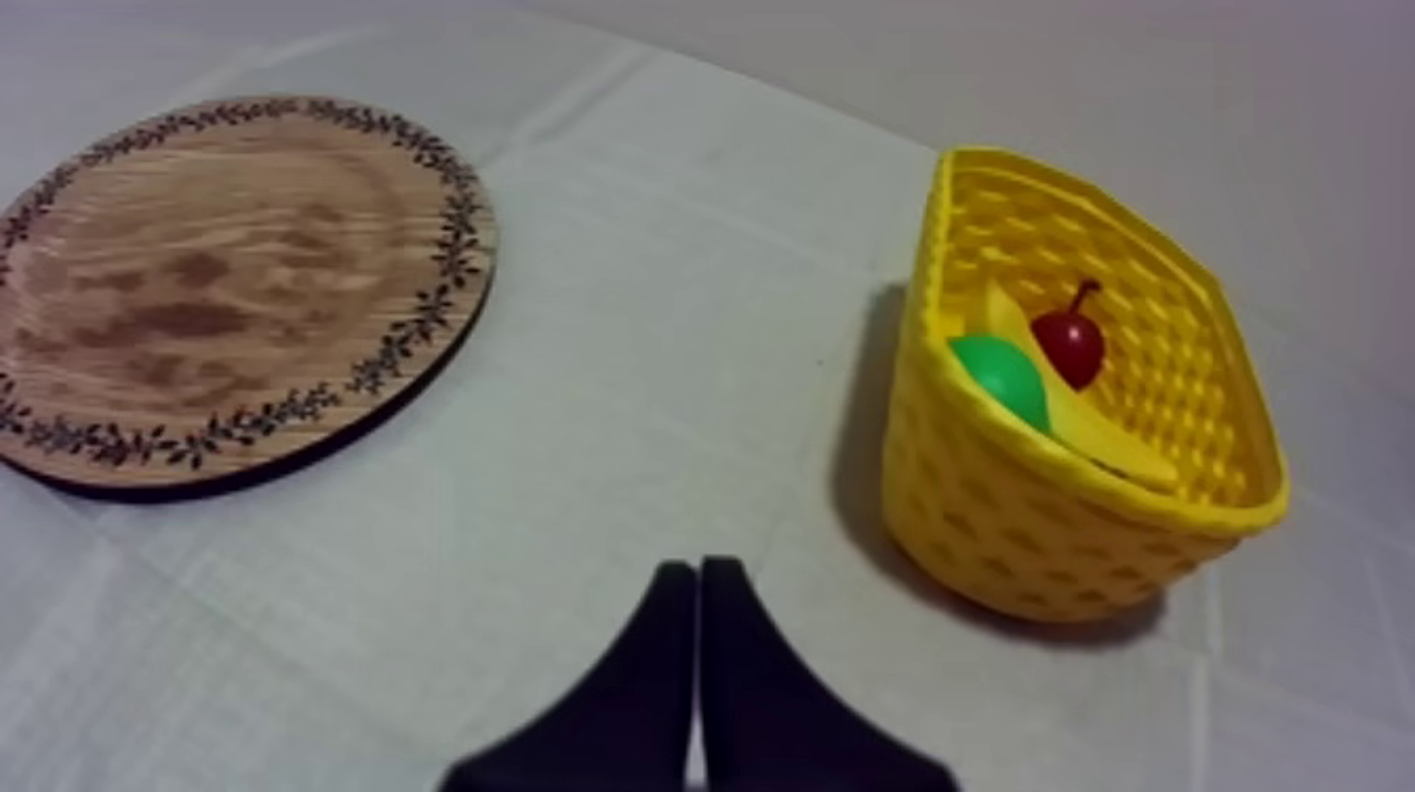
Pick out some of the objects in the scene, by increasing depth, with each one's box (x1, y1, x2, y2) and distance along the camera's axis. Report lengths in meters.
1. yellow plastic basket: [882, 150, 1289, 621], 0.273 m
2. round wooden board: [0, 95, 497, 491], 0.329 m
3. green ball: [950, 335, 1051, 434], 0.347 m
4. yellow toy banana: [964, 280, 1179, 491], 0.366 m
5. white tablecloth: [0, 4, 1415, 792], 0.383 m
6. red toy cherry: [1032, 280, 1105, 390], 0.397 m

